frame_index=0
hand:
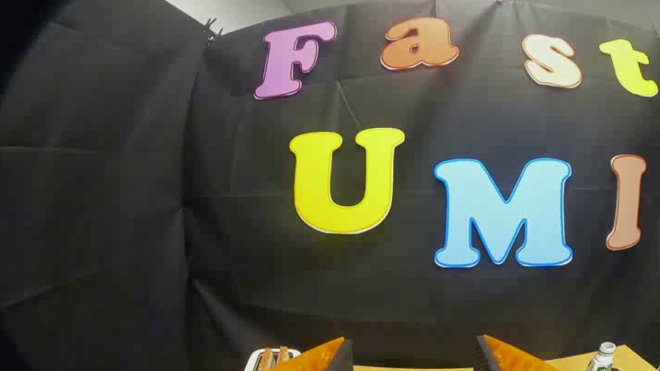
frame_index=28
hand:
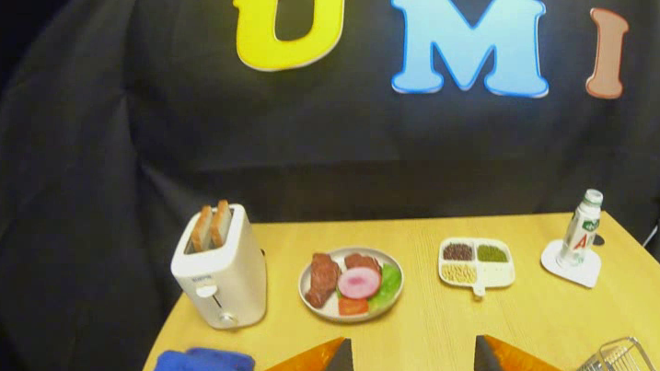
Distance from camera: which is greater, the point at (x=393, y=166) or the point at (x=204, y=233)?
The point at (x=393, y=166).
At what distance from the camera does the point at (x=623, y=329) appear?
27.8 cm.
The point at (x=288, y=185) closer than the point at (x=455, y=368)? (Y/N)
N.
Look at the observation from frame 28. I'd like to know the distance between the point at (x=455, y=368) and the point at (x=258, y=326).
35.4 cm.
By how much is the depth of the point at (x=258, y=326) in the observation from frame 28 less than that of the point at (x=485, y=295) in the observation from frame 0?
13.8 cm.
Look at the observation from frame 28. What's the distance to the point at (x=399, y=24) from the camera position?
55.8 cm.
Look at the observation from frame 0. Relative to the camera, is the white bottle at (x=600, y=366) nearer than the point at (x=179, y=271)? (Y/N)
Y.
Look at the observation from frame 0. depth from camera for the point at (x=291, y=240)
79.9 cm.
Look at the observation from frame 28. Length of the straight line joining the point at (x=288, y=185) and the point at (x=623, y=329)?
83.8 cm.
